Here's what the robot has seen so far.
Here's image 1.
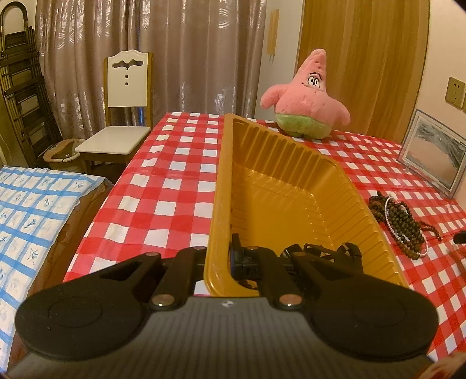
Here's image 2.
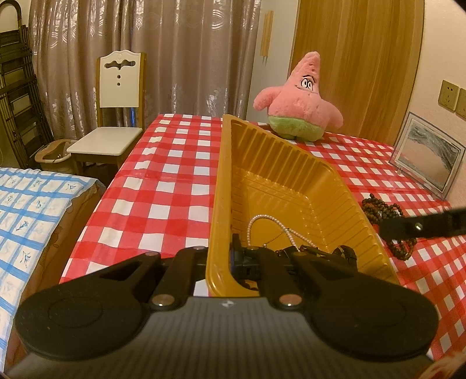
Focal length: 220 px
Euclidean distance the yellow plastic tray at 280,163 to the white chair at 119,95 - 1349 millimetres
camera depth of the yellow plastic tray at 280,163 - 338 millimetres
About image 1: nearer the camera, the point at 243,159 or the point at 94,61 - the point at 243,159
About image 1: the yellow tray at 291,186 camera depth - 344 millimetres
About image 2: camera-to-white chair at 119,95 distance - 1251 millimetres
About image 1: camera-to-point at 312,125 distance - 495 millimetres
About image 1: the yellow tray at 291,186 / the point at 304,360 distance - 322 millimetres
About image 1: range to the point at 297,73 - 504 millimetres
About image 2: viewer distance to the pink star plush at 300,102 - 479 millimetres
